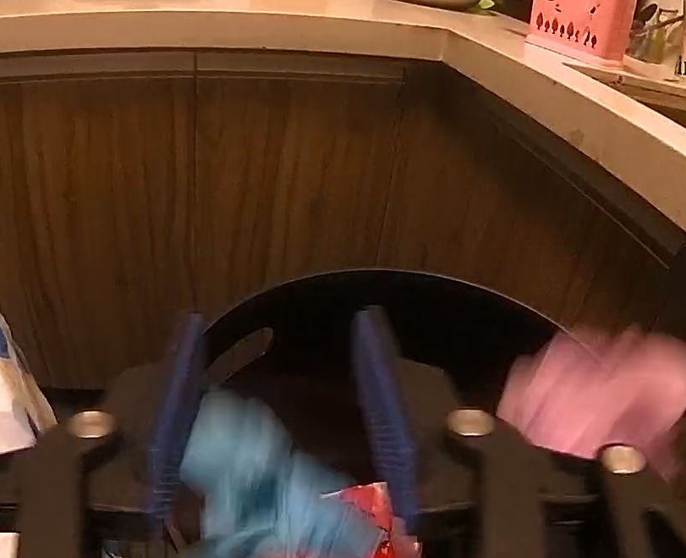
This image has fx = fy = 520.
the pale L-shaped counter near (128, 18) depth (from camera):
21.3 inches
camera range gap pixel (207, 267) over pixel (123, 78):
8.1 inches
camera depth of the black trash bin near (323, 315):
11.9 inches
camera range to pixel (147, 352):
34.7 inches
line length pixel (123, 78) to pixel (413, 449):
25.9 inches
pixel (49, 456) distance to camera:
2.7 inches
